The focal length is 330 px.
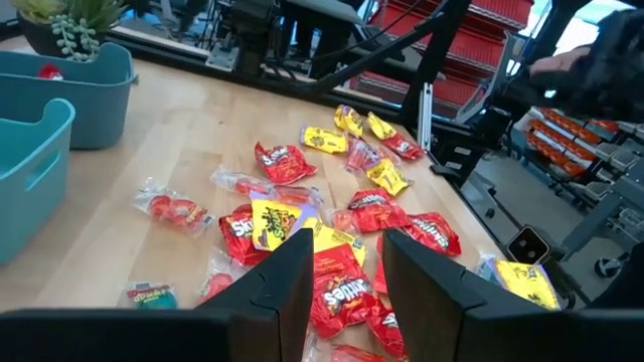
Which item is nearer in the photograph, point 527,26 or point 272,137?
point 272,137

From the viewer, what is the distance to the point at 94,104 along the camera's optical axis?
31.0 cm

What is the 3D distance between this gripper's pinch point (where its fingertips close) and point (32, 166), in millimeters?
217

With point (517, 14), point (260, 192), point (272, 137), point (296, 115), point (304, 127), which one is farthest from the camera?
point (517, 14)

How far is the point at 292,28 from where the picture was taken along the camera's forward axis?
3.578ft

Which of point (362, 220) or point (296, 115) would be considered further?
point (296, 115)

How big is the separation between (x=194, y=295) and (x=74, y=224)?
4.68 inches

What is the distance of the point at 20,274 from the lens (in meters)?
0.218

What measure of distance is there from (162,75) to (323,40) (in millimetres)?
665

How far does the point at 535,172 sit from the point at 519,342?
400.6cm

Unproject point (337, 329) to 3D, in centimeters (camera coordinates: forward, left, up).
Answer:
(24.5, -1.0, -10.9)

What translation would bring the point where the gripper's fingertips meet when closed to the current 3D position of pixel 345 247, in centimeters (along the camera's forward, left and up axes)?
(20.9, -1.0, -4.3)

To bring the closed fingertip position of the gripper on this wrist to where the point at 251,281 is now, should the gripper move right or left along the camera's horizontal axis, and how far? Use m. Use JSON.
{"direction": "left", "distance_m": 0.025}

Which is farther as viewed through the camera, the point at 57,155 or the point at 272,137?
the point at 272,137

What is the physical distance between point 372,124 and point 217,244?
441 millimetres

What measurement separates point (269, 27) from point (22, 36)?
39.3cm

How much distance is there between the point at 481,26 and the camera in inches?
108.68

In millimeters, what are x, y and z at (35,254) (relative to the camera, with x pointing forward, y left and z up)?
(232, 208, -51)

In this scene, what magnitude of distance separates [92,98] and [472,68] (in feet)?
10.314

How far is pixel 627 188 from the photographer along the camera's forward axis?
1568 mm

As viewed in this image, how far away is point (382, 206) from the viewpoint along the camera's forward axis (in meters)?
0.407

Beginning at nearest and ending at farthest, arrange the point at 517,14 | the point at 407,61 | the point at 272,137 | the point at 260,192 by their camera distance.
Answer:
the point at 260,192
the point at 272,137
the point at 407,61
the point at 517,14

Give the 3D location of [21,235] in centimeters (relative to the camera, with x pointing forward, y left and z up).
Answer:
(21.8, 20.5, -3.5)

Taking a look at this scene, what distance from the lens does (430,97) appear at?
714 millimetres

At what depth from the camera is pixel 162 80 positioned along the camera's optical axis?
0.552 meters

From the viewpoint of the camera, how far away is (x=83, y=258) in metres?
0.240

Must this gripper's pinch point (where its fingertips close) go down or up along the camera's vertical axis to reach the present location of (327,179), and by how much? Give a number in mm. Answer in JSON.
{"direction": "up", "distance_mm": 26}
